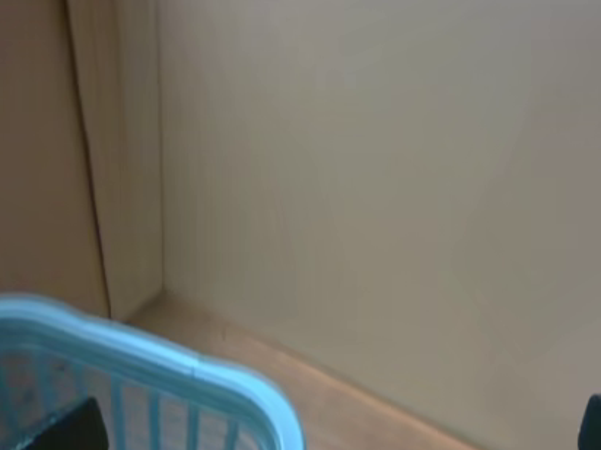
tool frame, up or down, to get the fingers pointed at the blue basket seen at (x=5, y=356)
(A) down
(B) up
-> A
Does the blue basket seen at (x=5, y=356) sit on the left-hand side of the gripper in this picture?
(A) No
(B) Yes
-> B
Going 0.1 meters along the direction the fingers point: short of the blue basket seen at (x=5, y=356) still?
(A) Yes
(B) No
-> A
